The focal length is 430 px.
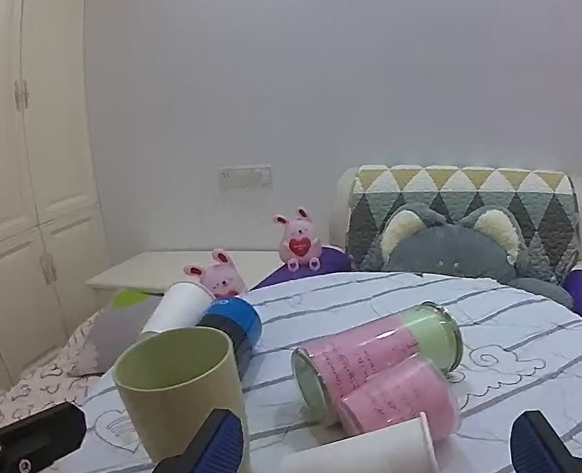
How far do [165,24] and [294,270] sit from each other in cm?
129.6

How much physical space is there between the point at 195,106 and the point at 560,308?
1558 millimetres

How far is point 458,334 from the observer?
330mm

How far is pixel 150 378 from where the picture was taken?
0.270 metres

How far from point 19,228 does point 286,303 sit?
1.703 meters

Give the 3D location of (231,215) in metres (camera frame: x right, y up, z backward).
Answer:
(-0.241, 0.088, -1.724)

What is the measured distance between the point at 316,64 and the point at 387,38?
10.15 inches

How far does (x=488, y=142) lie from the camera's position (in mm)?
1197

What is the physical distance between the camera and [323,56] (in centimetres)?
137.3

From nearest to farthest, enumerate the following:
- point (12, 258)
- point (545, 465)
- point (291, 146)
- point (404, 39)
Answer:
point (545, 465), point (404, 39), point (291, 146), point (12, 258)

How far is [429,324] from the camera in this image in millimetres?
330

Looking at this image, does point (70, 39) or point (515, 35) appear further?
point (70, 39)

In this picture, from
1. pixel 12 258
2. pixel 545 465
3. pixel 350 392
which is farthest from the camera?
pixel 12 258

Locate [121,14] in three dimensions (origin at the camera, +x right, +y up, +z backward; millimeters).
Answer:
(-861, 1090, -1754)

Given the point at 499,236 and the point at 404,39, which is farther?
the point at 404,39

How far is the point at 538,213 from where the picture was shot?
1.006 meters

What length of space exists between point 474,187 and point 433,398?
0.998 metres

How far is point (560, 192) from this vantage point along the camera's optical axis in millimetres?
1004

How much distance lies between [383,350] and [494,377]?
11.5cm

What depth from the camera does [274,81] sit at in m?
1.482

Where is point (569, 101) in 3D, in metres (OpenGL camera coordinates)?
(0.800, 0.446, -1.038)

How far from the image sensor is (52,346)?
5.960 ft
